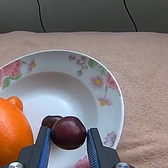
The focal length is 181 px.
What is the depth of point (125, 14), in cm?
36.5
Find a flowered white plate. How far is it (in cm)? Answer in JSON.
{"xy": [112, 89], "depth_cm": 15.9}
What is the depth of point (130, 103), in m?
0.179
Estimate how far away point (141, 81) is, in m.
0.193
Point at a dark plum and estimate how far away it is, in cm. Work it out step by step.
Position in the image: (68, 133)
Edges: (67, 116), (70, 150)
Size in the image = √((70 − 67)² + (150 − 116)²) = 34 px
Real size ≈ 2.2 cm
Distance from the camera = focal length × real size / size in the image = 181 × 2.2 / 34 = 11.7 cm
